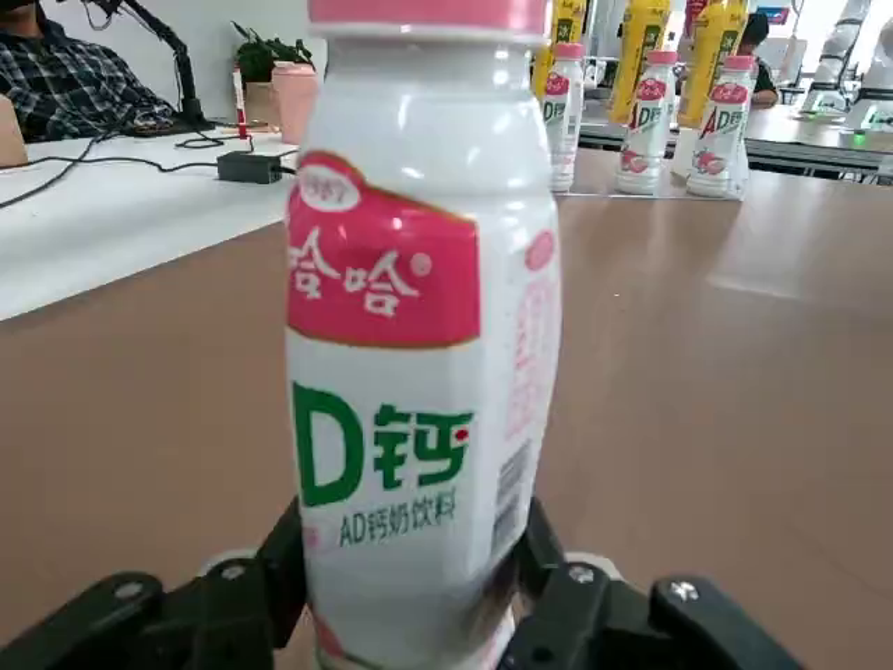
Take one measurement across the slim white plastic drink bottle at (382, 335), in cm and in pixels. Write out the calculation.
Real span ≈ 5.0 cm
Edges: (286, 335), (558, 335)
Span in the image = 558 - 286 = 272 px
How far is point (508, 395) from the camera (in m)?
0.094
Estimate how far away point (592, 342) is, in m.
0.389
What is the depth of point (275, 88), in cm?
108.2
